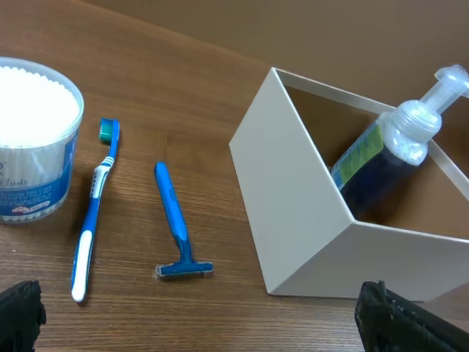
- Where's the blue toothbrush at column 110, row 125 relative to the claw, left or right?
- left
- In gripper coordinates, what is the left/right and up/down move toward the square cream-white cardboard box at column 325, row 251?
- right: 8.0 cm and down: 6.2 cm
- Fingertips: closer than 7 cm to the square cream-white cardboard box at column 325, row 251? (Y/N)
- N
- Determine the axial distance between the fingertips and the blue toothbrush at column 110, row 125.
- 24.0 cm
